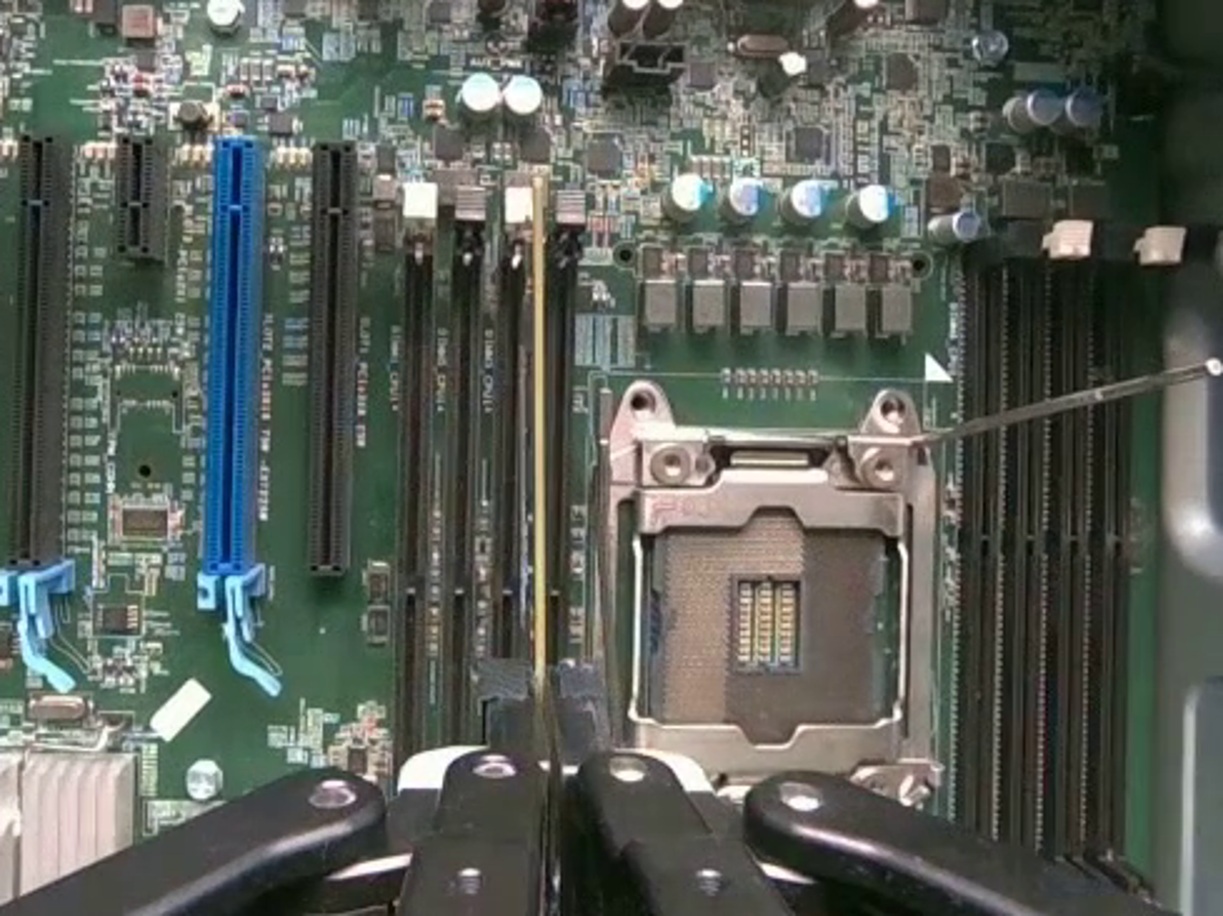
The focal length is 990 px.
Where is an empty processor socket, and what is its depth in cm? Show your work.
Pixel: (764, 606)
Opposite edges: (640, 580), (933, 582)
Span in the image = sqrt((933 - 640)^2 + (582 - 580)^2) = 293 px
True span ≈ 6.6 cm
Depth = focal length * true span / span in the image = 990 * 6.6 / 293 = 22.3 cm
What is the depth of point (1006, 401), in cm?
22.1
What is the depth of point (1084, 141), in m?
0.223
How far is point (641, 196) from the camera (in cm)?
21.7
